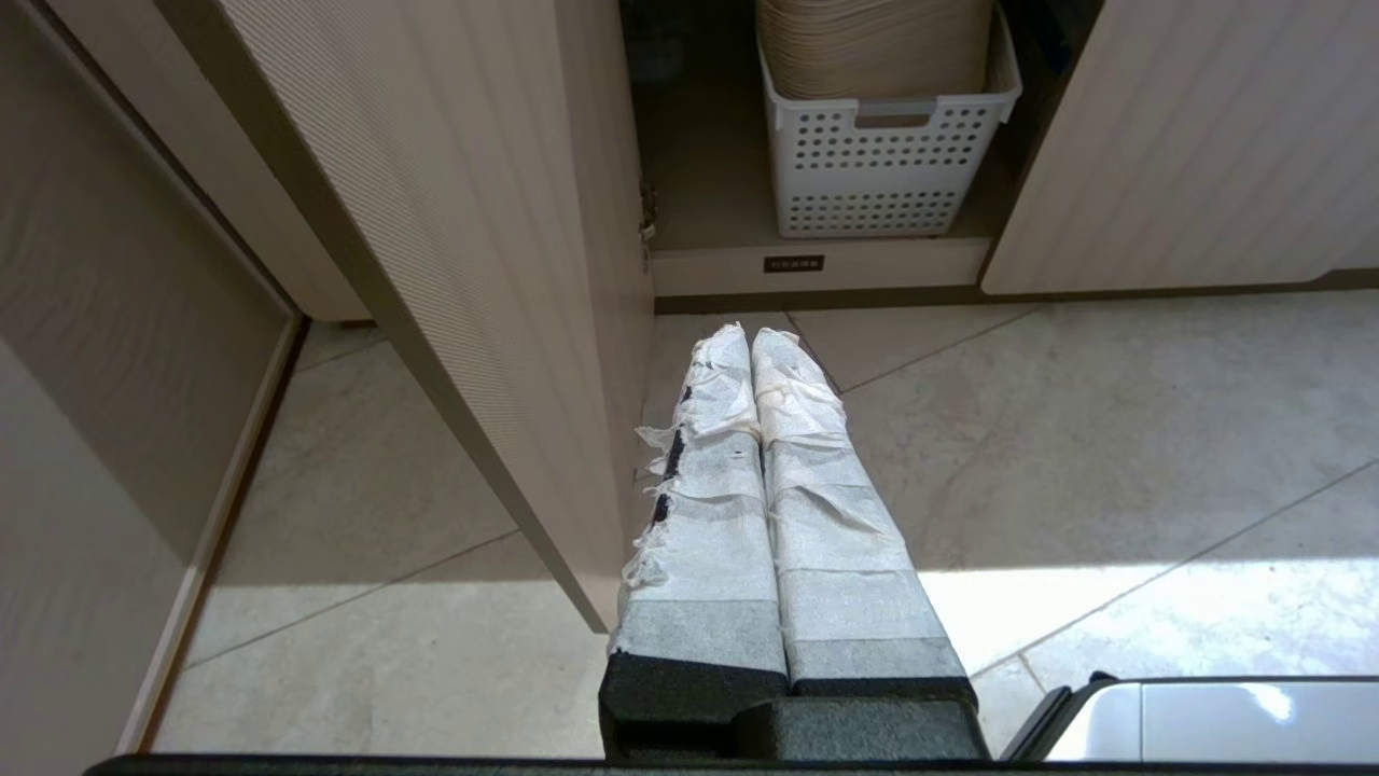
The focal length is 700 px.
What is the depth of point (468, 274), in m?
0.304
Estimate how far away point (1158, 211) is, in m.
0.748
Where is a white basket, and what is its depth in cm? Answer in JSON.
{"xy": [874, 181], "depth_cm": 80.6}
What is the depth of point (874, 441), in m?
0.819
